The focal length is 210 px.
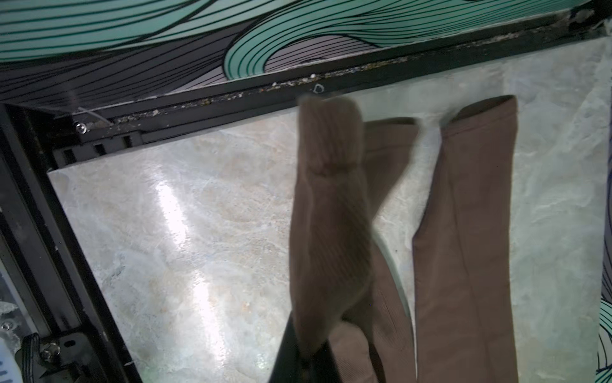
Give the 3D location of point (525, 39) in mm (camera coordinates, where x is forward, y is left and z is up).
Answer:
(327, -341, 224)

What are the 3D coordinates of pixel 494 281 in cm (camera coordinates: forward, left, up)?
(31.5, -28.3, -11.5)

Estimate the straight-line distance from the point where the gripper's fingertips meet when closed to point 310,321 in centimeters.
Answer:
1.4

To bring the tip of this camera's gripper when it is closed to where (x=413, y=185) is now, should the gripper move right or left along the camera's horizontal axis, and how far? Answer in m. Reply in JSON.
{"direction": "right", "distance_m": 0.145}

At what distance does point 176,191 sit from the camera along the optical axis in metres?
0.231

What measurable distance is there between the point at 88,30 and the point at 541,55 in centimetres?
47.6

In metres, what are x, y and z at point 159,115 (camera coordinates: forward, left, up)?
(0.261, 0.172, 0.093)

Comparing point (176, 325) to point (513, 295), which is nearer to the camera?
point (176, 325)

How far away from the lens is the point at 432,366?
0.323 metres

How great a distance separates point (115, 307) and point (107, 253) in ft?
0.194

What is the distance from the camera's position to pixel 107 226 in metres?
0.225

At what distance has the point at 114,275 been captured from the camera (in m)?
0.233

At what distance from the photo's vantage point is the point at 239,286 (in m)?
0.259

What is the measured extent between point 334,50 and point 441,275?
312 mm

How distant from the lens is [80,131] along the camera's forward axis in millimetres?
251

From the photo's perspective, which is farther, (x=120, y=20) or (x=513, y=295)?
(x=513, y=295)

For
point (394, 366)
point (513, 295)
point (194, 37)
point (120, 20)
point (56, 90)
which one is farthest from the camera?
point (513, 295)

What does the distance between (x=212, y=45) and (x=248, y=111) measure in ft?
0.223

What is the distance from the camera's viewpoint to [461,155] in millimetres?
268

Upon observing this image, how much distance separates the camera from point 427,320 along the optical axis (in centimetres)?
31.0

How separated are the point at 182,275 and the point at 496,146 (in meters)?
0.401

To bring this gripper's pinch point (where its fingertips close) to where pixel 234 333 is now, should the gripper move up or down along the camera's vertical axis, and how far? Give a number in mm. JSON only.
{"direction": "down", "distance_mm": 106}

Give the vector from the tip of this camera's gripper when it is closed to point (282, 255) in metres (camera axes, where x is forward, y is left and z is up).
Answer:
(0.167, 0.023, -0.015)

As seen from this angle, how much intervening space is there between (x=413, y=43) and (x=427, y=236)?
0.248m

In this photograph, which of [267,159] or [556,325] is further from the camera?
[556,325]

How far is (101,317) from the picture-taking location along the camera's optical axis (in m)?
0.238

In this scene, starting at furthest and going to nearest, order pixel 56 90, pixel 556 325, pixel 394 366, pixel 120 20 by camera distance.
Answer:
pixel 556 325, pixel 394 366, pixel 56 90, pixel 120 20
